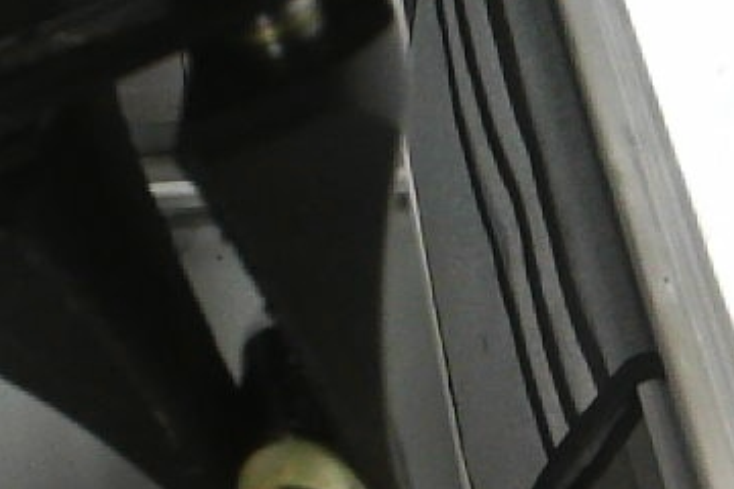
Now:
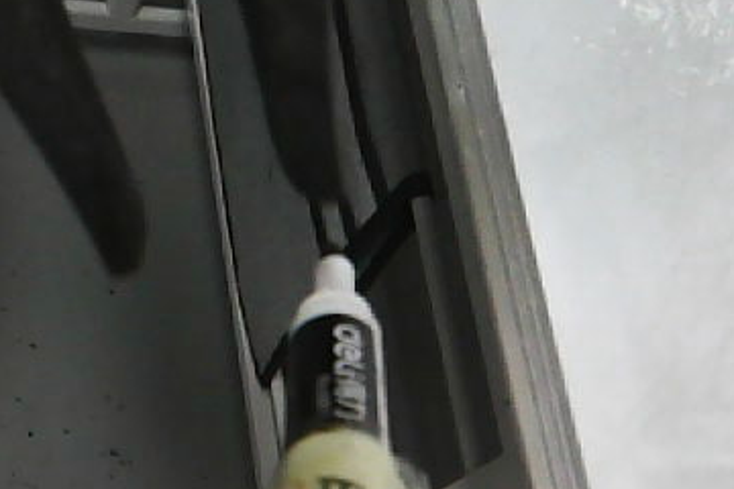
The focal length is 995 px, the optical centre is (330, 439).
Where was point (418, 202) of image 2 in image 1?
[646, 388]
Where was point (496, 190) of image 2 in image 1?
[726, 407]
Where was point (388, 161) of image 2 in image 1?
[607, 340]
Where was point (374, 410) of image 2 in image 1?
moved
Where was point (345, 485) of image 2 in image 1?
moved
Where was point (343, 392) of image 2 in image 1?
moved
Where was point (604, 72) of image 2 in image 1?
out of view
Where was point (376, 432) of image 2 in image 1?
moved
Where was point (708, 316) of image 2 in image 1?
out of view
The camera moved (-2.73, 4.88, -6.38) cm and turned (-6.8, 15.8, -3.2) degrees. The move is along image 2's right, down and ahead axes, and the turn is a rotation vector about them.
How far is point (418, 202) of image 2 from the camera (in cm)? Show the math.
Same point in image 1: (646, 388)
Lens distortion: small
Corrected for the turn = (646, 388) rotated by (6.8, -15.8, 3.2) degrees = (369, 283)
Parallax in y = 283 − 202 = 81 px
Pixels from centre = 283 − 439 = -156 px
Depth = (focal length × move down − pixels from centre × move ahead) ÷ parallax = (995 × 4.88 − (-156) × (-6.38)) ÷ 81 = (4855.6 − 995.28) ÷ 81 = 3860.32 ÷ 81 = 47.7 cm
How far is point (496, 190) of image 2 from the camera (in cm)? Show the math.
Same point in image 1: (726, 407)
Lens distortion: small
Corrected for the turn = (726, 407) rotated by (6.8, -15.8, 3.2) degrees = (439, 307)
Parallax in y = 307 − 190 = 117 px
Pixels from centre = 307 − 439 = -132 px
Depth = (focal length × move down − pixels from centre × move ahead) ÷ parallax = (995 × 4.88 − (-132) × (-6.38)) ÷ 117 = (4855.6 − 842.16) ÷ 117 = 4013.44 ÷ 117 = 34.3 cm
